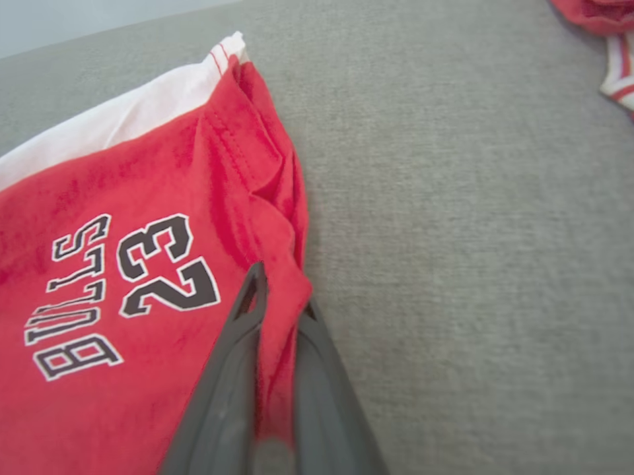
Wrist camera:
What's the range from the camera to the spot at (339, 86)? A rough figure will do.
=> 16 cm
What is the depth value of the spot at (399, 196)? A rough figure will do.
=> 12 cm
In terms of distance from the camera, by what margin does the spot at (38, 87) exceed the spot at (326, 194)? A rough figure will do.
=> 9 cm
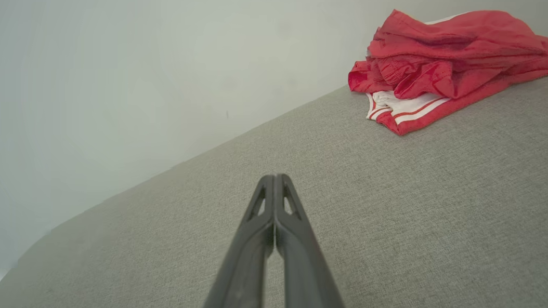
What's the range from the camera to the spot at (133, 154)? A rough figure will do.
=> 71 cm
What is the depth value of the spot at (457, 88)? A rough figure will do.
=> 26 cm
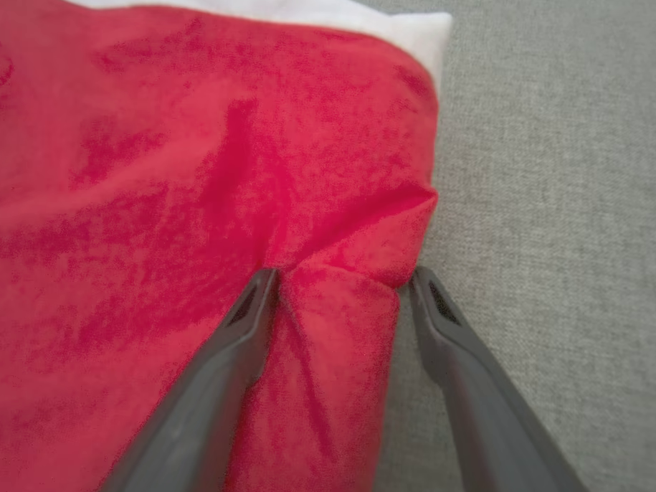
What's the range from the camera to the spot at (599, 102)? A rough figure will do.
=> 12 cm
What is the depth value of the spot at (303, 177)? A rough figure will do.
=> 11 cm
